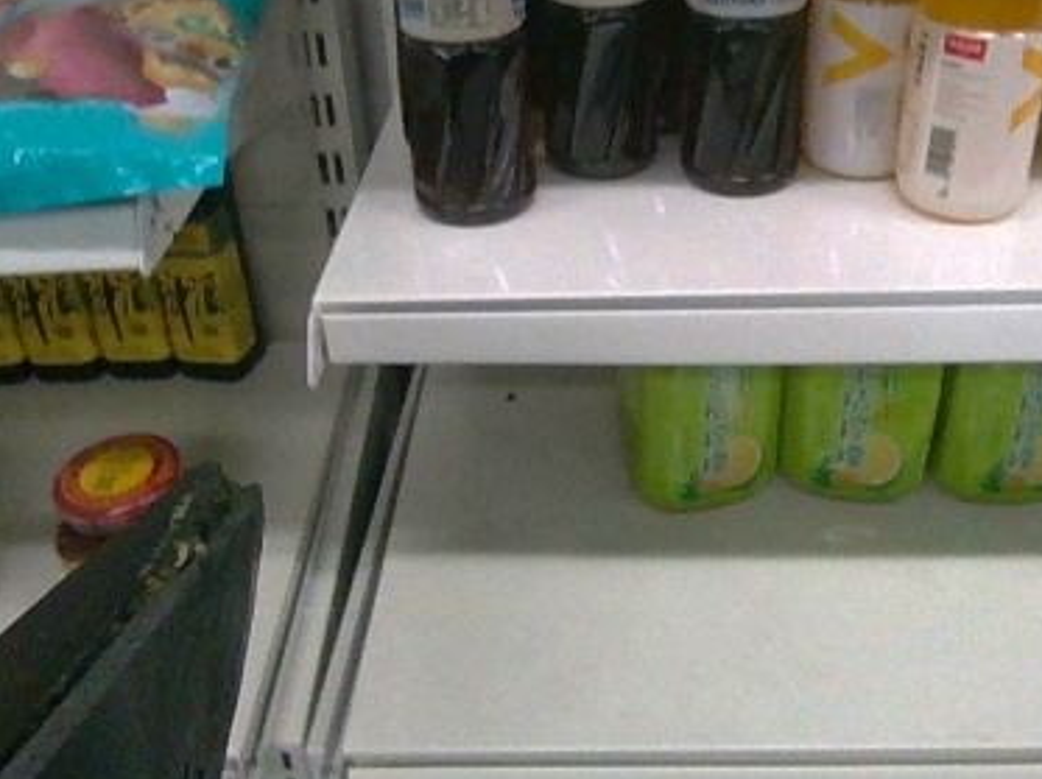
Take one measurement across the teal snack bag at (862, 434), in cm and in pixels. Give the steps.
True size ≈ 9.7 cm
Opposite edges: (783, 434), (931, 434)
Apparent size = 931 - 783 = 148 px
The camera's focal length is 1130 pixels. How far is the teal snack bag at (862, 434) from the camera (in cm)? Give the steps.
Depth = focal length · true size / apparent size = 1130 · 9.7 / 148 = 74.1 cm
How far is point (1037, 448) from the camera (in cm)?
73.6
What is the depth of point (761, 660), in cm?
66.6
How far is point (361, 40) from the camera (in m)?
0.867
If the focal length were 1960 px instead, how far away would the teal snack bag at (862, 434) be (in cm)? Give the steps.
Depth = focal length · true size / apparent size = 1960 · 9.7 / 148 = 128.5 cm
